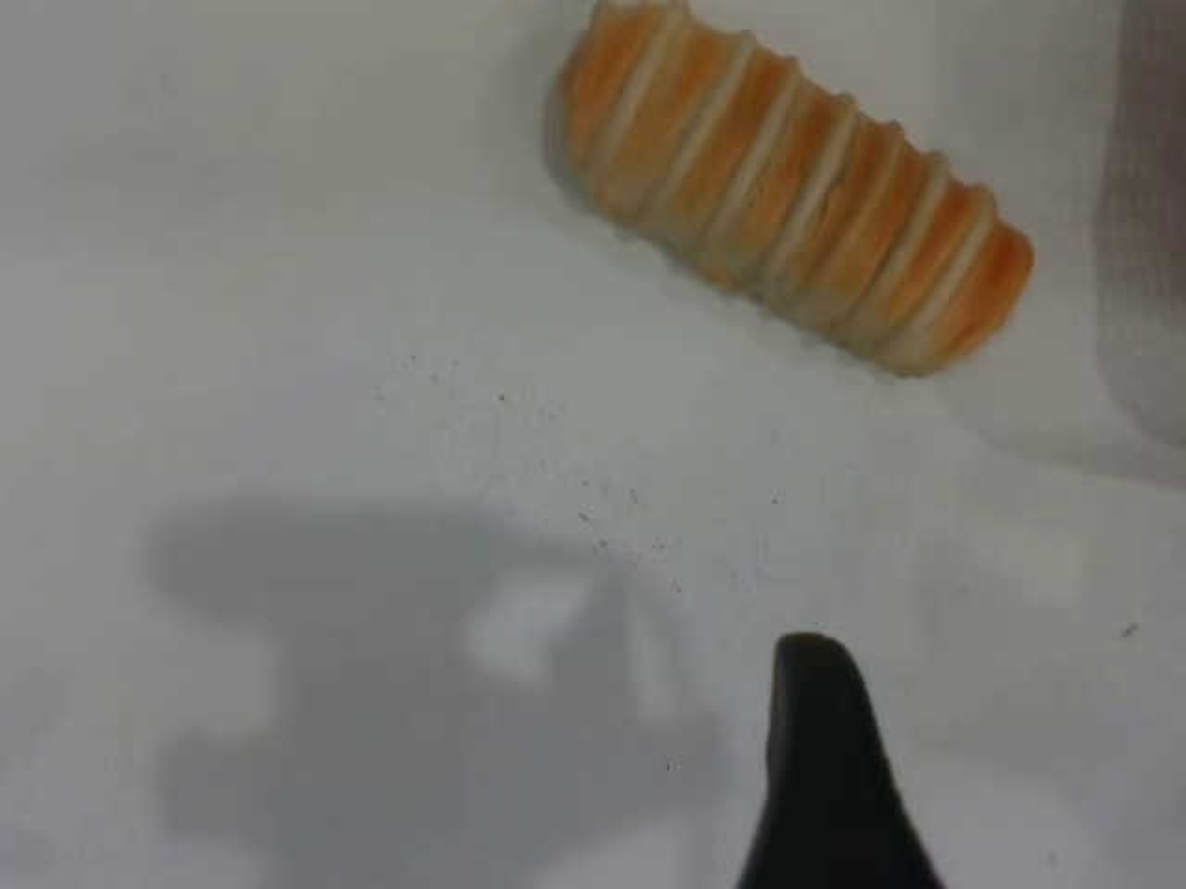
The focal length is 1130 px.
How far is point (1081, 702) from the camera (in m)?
0.317
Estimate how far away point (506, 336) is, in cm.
30.3
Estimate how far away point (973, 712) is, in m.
0.311
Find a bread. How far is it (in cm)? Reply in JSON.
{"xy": [801, 202], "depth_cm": 27.9}
